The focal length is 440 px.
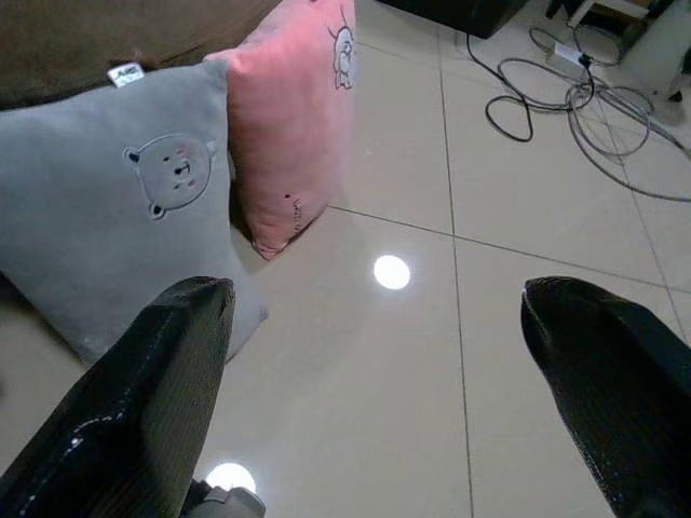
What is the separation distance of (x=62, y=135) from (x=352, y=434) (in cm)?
52.0

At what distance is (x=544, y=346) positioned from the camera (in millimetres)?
95

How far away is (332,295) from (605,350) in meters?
0.682

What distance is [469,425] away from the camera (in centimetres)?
70.3

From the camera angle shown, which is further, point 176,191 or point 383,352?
point 383,352

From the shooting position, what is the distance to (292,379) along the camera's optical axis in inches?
25.95

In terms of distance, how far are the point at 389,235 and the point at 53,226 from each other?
58.6 cm

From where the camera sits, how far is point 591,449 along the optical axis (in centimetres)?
8.0

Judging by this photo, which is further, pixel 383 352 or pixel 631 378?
pixel 383 352

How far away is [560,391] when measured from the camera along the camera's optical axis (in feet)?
0.292

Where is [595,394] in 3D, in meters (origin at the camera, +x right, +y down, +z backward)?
(0.044, 0.024, -0.077)

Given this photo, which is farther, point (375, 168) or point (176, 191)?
point (375, 168)

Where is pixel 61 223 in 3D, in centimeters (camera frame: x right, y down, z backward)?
(-23.2, -2.6, -36.3)

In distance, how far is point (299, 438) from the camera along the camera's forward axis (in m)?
0.622

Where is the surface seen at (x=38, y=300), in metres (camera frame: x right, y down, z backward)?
(-0.269, 0.039, -0.390)

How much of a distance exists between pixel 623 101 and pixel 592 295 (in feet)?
5.216

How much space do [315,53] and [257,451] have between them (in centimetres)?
51.7

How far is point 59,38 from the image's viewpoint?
377 mm

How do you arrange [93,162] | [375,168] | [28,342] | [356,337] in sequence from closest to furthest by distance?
[93,162] < [28,342] < [356,337] < [375,168]

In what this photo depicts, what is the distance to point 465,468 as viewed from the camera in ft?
2.194

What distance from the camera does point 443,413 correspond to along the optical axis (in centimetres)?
70.1

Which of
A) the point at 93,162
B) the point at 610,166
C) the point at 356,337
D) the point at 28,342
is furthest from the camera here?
the point at 610,166

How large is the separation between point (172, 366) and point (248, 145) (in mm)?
488
